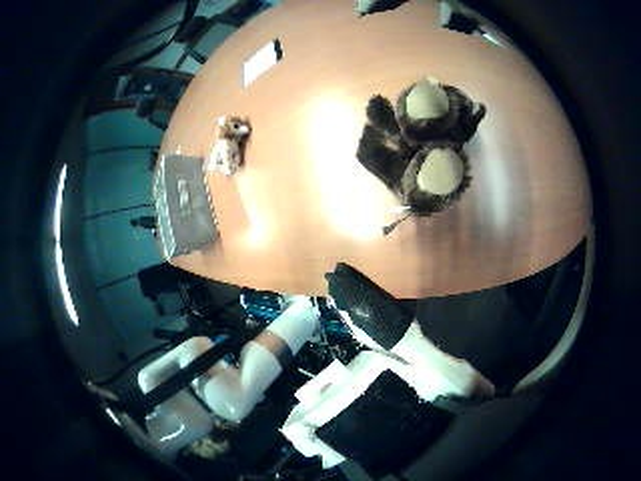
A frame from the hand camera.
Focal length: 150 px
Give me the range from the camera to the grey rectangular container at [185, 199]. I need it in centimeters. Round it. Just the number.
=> 38
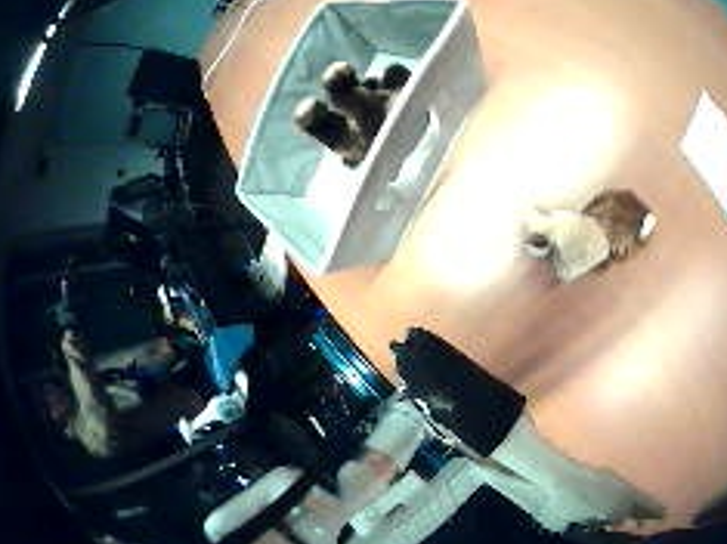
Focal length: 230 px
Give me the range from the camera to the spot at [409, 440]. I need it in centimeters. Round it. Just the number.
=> 41
